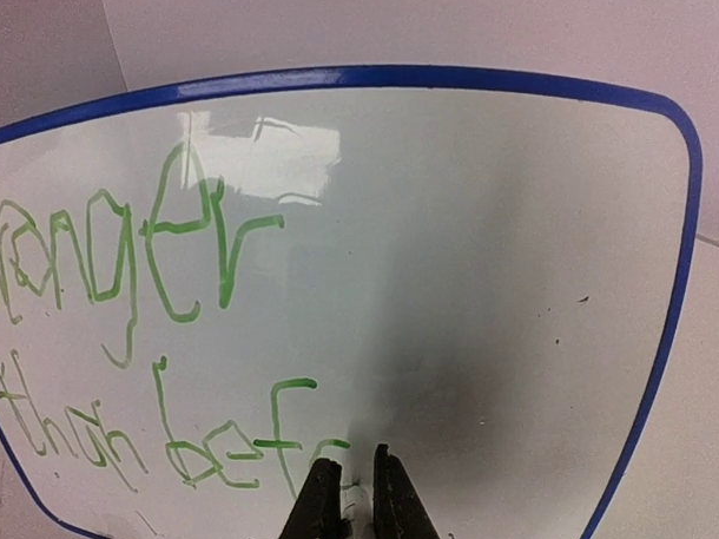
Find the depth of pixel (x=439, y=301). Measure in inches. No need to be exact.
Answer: 4 in
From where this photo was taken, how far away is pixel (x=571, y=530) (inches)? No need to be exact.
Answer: 6 in
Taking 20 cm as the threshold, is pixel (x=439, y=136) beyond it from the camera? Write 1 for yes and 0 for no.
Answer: 0
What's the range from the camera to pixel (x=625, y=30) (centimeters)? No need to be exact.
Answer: 28 cm
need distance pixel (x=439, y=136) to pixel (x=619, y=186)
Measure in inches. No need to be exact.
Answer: 2 in
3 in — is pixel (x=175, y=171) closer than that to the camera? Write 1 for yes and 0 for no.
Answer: 0
